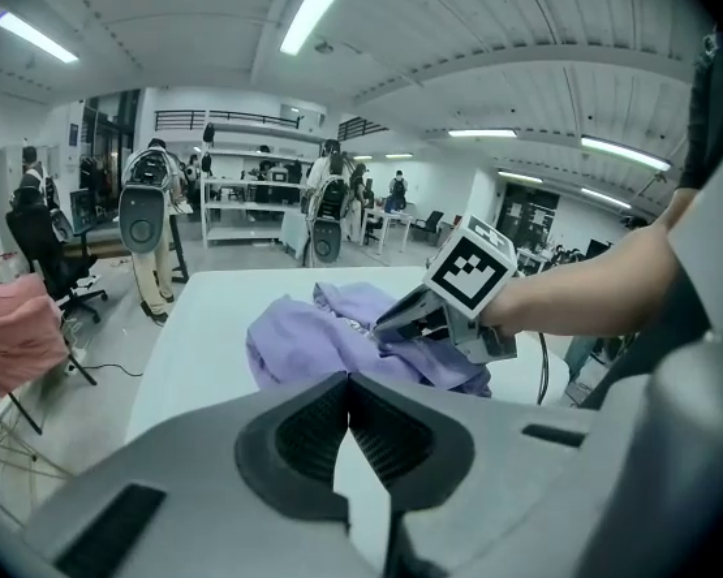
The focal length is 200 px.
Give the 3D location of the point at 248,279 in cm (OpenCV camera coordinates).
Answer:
(-26.5, -2.1, 41.8)

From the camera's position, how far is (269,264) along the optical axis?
234.1cm

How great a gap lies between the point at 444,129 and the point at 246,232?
15.489 feet

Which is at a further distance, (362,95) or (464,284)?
(362,95)

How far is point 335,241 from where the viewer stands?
2.28m

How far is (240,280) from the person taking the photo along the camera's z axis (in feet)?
1.34

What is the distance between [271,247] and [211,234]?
1.00m

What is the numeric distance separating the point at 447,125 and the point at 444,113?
1.918 ft

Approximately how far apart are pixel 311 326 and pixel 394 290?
0.29 m

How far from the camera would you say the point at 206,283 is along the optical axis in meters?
0.37

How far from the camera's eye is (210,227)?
2.79m

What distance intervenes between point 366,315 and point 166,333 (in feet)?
1.11

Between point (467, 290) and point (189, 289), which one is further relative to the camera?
point (189, 289)

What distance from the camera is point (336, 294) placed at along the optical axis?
39.4 centimetres

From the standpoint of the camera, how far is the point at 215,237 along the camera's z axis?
2456 millimetres

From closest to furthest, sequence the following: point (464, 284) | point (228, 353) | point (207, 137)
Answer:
point (464, 284) < point (228, 353) < point (207, 137)

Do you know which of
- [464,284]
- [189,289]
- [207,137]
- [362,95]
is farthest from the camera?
[362,95]

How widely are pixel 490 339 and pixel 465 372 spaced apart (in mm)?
66

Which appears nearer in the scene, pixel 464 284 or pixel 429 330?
pixel 464 284

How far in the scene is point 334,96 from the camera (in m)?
2.75

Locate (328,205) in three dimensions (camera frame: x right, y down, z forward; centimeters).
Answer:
(-35.9, -95.0, 208.4)

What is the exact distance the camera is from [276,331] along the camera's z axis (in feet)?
0.85

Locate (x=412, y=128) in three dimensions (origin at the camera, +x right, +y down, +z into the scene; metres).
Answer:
(1.273, -3.769, 3.783)
